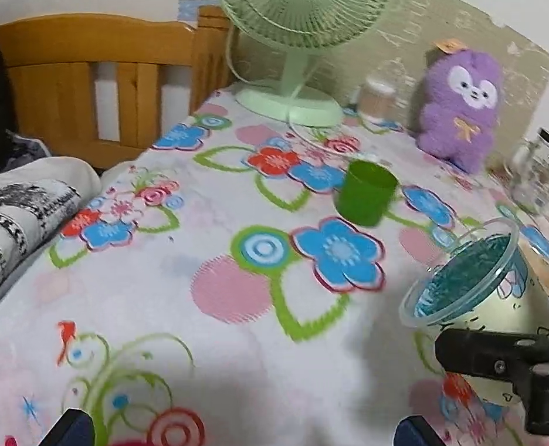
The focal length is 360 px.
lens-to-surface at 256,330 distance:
219 millimeters
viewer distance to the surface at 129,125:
714 millimeters
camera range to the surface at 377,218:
338 millimeters
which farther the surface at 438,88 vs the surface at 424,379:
the surface at 438,88
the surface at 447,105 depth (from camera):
520 millimeters
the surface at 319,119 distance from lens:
526 millimeters
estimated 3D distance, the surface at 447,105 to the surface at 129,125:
609 millimeters
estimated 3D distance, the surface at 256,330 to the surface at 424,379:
121 millimeters
